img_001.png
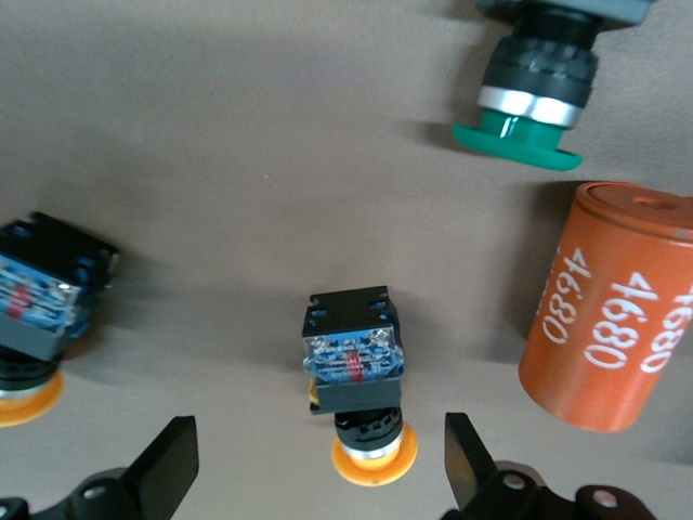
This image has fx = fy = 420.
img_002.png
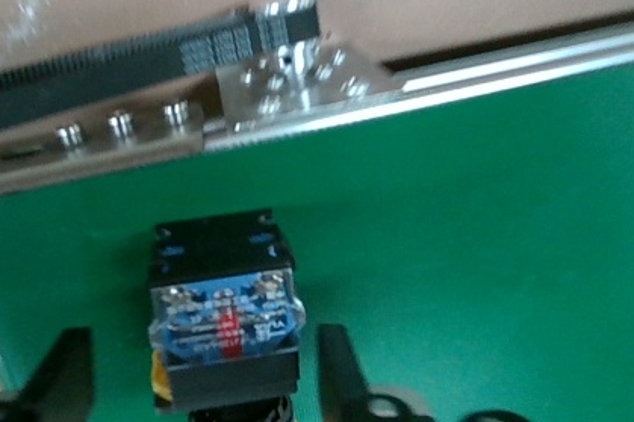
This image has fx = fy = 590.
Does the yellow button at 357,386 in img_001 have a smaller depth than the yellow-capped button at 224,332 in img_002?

no

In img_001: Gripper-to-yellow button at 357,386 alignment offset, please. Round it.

1 cm to the right, 2 cm up

